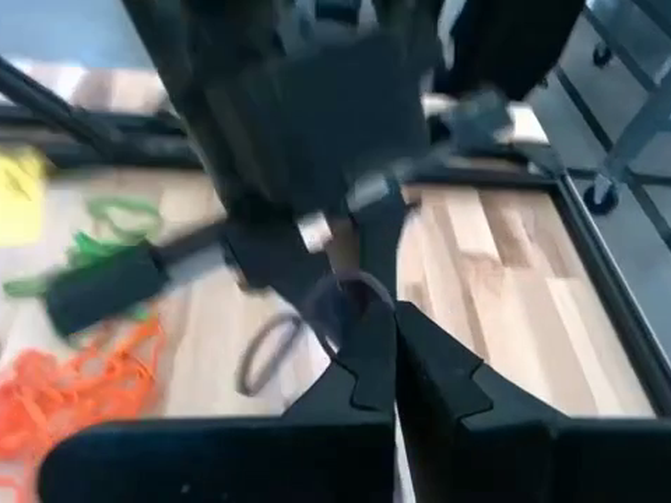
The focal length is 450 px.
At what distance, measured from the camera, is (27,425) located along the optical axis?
310 mm

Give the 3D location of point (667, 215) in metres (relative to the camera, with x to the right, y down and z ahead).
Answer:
(1.237, -0.133, 1.622)

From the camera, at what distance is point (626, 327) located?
1.375ft

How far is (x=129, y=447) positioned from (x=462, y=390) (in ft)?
0.15

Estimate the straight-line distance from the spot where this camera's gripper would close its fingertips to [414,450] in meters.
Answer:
0.03

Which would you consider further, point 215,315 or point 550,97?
point 550,97

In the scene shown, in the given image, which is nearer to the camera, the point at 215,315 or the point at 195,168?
the point at 215,315

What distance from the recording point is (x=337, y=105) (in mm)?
122

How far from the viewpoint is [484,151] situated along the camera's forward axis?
554mm

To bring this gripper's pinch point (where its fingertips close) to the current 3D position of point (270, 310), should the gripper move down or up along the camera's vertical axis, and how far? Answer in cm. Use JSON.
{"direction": "down", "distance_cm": 3.4}

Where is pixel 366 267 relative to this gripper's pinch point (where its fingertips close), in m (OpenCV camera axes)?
(-0.004, -0.012, 0.065)

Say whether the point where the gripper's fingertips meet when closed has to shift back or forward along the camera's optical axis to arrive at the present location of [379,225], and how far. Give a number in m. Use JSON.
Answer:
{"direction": "forward", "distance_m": 0.061}

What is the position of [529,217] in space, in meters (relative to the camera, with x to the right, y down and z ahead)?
(0.224, -0.040, 0.515)

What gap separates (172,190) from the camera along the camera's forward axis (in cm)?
47.5

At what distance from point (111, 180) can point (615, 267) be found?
526 millimetres

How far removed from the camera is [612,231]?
60.38 inches

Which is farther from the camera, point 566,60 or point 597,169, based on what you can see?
point 566,60

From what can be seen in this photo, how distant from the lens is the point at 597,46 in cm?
239.8

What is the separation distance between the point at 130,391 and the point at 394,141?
11.71 inches

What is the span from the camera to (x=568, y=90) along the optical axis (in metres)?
2.08

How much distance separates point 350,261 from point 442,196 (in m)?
0.37

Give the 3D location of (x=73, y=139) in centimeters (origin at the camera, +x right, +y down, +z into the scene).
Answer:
(-27.1, -11.7, 48.4)

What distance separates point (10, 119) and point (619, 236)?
1.68 m

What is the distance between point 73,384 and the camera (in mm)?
337

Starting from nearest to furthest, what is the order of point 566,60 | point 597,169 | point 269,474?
point 269,474 → point 597,169 → point 566,60

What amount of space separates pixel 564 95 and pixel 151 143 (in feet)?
6.84

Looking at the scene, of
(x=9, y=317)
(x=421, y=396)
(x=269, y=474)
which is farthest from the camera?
(x=9, y=317)
